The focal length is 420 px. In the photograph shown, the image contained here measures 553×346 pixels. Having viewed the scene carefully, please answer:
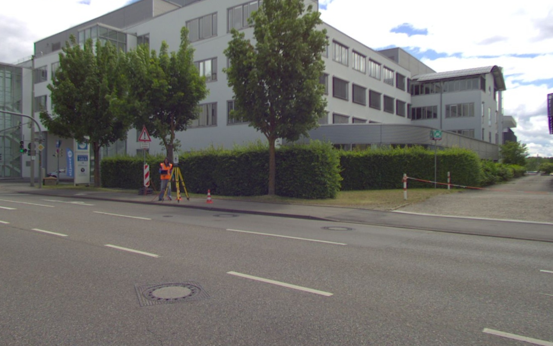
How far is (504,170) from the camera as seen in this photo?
3660 centimetres

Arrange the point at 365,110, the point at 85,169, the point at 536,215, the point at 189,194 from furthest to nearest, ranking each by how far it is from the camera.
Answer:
the point at 365,110 > the point at 85,169 > the point at 189,194 > the point at 536,215

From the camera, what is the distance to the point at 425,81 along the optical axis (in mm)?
64637

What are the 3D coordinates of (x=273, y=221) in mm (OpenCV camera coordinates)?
(-104, 1311, 11881)

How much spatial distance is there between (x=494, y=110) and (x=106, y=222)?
72.4 meters

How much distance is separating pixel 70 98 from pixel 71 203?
399 inches

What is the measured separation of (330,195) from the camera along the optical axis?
17506 mm

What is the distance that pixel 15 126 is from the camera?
5250cm

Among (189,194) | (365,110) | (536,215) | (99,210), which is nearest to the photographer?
(536,215)

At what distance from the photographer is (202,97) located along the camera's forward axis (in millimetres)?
22229

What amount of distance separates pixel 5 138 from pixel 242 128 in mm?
35773

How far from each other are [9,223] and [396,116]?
5493 centimetres

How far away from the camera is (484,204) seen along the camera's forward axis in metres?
15.8

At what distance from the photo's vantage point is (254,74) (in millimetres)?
15212

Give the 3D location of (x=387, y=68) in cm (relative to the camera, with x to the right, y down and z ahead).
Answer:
(1424, -1324, 5599)

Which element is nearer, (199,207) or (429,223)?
(429,223)

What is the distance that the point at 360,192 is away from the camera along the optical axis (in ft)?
75.9

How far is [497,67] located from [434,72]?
13166 mm

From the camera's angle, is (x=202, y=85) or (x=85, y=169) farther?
(x=85, y=169)

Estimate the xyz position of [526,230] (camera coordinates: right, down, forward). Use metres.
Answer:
(5.73, 1.29, 10.40)

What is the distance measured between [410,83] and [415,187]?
4651 centimetres

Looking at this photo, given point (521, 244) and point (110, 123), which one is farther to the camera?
point (110, 123)

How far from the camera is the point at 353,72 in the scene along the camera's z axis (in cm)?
4715
